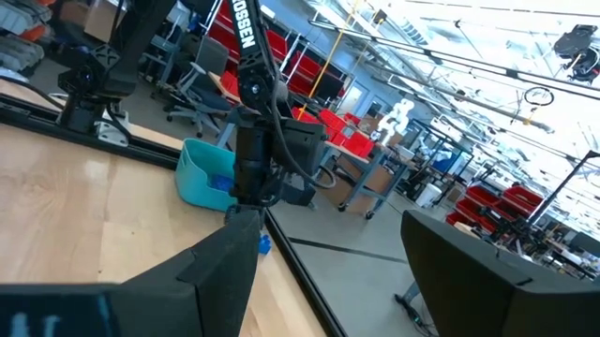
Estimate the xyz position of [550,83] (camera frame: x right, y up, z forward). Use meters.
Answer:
(3.113, 1.093, 3.755)

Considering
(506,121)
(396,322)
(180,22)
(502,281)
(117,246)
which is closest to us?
(502,281)

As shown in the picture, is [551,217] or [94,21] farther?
[551,217]

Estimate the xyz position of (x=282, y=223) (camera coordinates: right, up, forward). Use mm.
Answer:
(-168, -461, 2681)

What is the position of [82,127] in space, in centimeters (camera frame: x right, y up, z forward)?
(-38.1, 7.5, 52.1)

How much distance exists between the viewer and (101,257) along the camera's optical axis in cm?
34.8

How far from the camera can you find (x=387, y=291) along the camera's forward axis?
2.605 meters

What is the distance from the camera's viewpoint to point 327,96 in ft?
15.079

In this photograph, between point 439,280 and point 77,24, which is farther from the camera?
point 77,24

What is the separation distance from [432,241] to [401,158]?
154.46 inches

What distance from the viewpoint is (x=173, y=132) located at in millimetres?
3024

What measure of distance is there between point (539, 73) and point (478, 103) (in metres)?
0.901

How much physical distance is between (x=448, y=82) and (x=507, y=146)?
133.2cm

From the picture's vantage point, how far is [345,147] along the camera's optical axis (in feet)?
10.655

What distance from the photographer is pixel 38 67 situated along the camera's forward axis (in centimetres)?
259.0

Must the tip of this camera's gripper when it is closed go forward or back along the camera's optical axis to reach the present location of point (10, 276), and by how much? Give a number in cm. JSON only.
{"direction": "forward", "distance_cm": 17.0}

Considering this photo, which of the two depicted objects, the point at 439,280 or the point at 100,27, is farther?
the point at 100,27

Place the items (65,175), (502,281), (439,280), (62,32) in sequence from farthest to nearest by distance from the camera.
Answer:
(62,32) > (65,175) > (439,280) > (502,281)

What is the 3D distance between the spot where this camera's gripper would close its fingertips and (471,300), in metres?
0.050

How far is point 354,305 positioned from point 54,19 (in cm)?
369.4

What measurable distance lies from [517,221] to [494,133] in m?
2.368

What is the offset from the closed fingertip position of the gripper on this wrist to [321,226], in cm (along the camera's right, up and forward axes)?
(18.7, -54.4, 299.5)

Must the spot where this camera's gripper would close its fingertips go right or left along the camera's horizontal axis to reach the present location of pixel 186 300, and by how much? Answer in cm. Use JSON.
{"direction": "left", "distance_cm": 3.1}

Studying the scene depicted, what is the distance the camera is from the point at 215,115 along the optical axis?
3.611 m

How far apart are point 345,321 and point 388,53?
14.174 ft

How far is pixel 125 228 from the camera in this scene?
0.407 m

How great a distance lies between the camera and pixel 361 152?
333.4 cm
